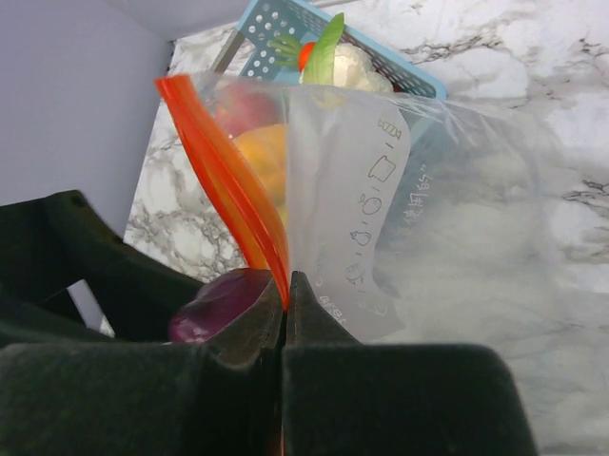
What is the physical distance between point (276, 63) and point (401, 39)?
167 mm

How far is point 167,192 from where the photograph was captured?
63.2 centimetres

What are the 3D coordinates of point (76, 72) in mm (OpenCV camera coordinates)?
(-398, -272, 637)

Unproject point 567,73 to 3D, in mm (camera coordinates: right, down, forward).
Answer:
(216, -130, 305)

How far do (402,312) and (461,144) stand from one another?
16.4cm

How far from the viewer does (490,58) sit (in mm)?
345

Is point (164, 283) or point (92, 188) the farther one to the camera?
point (92, 188)

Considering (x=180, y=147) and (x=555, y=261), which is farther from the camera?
(x=180, y=147)

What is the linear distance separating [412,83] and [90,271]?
0.928 feet

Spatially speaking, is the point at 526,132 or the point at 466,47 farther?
the point at 466,47

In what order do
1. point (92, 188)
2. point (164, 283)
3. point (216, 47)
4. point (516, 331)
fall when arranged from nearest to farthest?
1. point (164, 283)
2. point (516, 331)
3. point (216, 47)
4. point (92, 188)

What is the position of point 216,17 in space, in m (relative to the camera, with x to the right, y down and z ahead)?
(-0.149, -0.351, 0.611)

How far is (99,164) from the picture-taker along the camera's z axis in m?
0.693

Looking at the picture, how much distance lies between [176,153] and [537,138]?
1.736 ft

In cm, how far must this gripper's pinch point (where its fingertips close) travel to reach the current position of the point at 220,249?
39.6

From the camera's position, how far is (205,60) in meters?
0.631

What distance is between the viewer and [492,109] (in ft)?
1.102

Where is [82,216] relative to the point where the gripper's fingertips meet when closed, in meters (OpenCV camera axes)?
(-0.120, -0.027, 0.060)

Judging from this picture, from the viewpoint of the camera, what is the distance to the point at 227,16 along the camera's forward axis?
0.597 meters

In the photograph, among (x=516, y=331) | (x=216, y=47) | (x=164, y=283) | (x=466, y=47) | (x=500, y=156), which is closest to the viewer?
(x=164, y=283)

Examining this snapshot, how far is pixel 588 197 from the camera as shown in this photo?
283 millimetres

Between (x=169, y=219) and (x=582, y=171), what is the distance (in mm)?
550

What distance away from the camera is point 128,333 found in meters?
0.214

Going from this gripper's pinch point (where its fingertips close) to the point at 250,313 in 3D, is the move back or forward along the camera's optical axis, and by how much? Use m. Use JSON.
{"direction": "back", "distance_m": 0.050}

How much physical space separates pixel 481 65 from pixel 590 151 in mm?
126

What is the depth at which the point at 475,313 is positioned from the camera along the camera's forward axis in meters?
0.317

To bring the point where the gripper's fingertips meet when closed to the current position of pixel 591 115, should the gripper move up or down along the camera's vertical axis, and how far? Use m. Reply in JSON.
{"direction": "up", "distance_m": 0.110}
